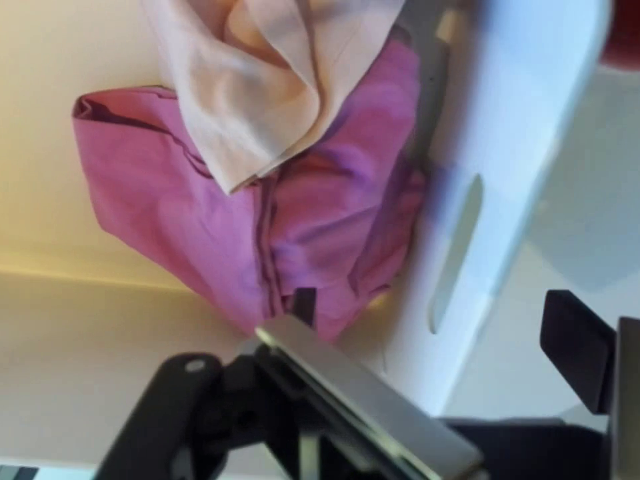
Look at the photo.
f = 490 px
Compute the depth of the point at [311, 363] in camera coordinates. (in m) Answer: approximately 0.10 m
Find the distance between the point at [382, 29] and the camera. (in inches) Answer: approximately 9 in
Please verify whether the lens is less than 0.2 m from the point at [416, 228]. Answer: no
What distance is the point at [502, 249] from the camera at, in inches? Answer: approximately 8 in
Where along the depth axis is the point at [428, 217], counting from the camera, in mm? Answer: approximately 315 mm
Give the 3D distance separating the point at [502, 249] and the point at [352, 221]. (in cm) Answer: approximately 10 cm
